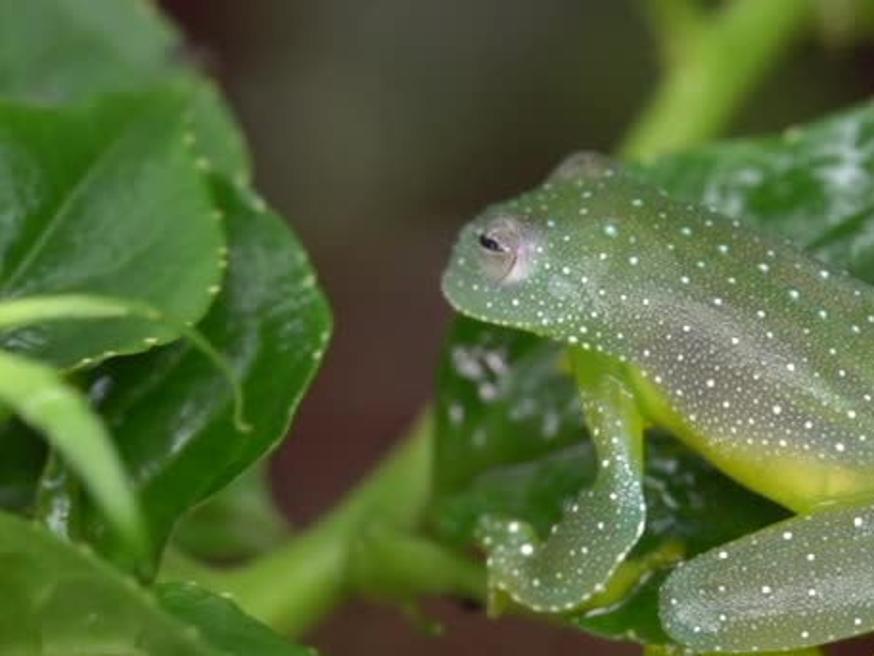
<question>Tell me how far it is between point (14, 83) and point (167, 171). Give it in cm.</question>
<answer>about 2 centimetres</answer>
<question>Tell me the distance from the viewpoint to the green leaf seen at (198, 394). Give it in cm.</question>
<answer>about 10 centimetres</answer>
<question>Where along the depth axis is point (489, 417), counting from the camera (cm)?</question>
<answer>about 11 centimetres</answer>
<question>How far does the camera sit from point (14, 83) (cm)?</question>
<answer>about 12 centimetres</answer>
